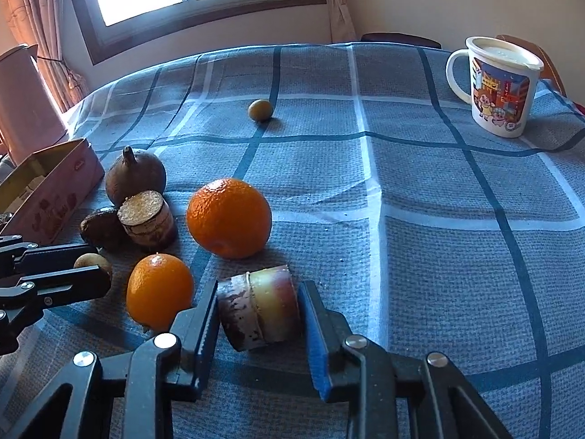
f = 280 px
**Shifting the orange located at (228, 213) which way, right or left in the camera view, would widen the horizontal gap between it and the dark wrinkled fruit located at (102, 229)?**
Right

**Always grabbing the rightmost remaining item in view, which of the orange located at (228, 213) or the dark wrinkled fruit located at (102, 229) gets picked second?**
The dark wrinkled fruit

